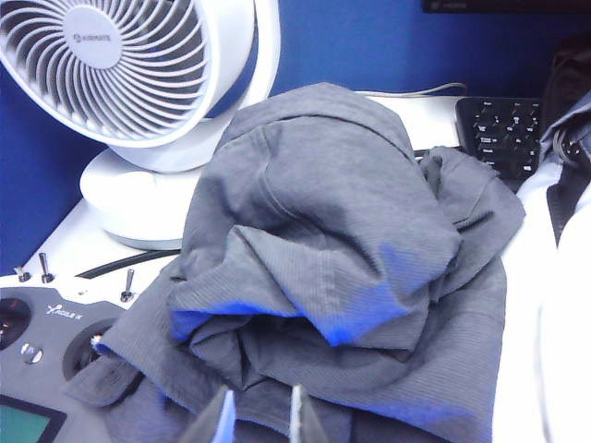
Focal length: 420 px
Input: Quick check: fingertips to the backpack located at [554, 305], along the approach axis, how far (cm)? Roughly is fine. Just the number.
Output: 10
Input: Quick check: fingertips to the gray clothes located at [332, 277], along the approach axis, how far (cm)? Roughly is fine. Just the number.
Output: 9
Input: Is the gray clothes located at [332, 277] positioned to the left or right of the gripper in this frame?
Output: right
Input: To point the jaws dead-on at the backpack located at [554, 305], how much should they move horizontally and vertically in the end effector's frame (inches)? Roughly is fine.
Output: 5 to the right, 2 down
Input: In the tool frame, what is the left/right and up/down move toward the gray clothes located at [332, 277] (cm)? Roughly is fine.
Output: 2 to the right, 4 down
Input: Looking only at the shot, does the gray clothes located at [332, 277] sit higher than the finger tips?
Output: yes
